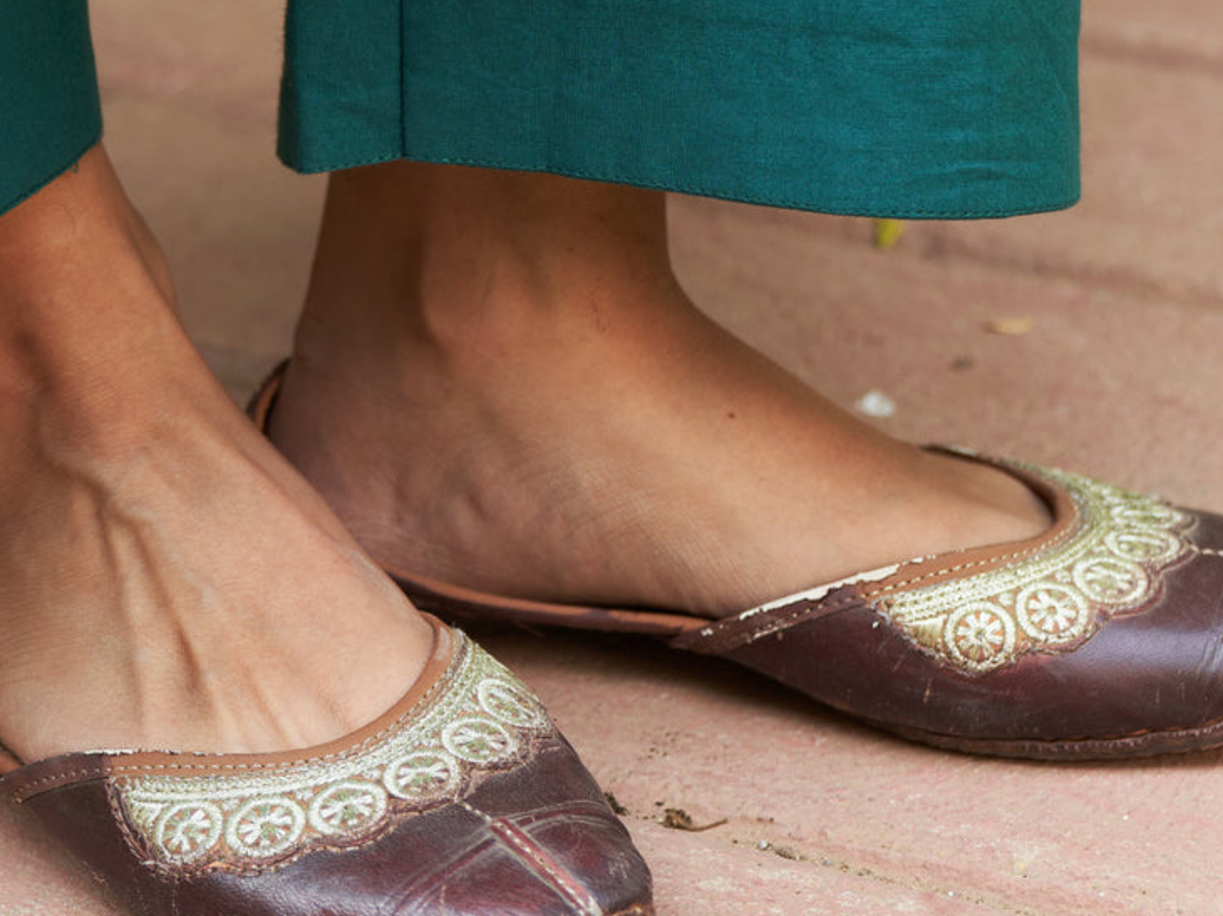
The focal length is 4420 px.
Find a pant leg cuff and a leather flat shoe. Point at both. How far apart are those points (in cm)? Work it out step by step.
Pant leg cuff: at (687, 76), depth ≈ 84.7 cm
Leather flat shoe: at (1041, 628), depth ≈ 87.1 cm
Difference in the image plane ≈ 13.0 cm
Depth difference = 87.1 - 84.7 = 2.4 cm
Straight-line distance = √(difference in the image plane² + depth difference²) = √(13.0² + 2.4²) = 13.2 cm
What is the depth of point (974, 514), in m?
0.891
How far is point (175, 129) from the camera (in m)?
1.191
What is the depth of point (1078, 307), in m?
1.077
